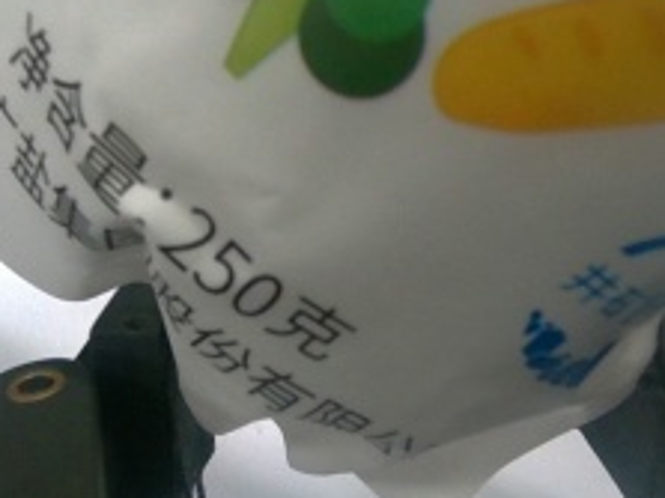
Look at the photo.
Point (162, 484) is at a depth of 7.7 cm.
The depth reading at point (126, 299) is 8.0 cm.
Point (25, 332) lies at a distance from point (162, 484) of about 11.0 cm.
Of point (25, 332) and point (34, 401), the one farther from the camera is point (25, 332).
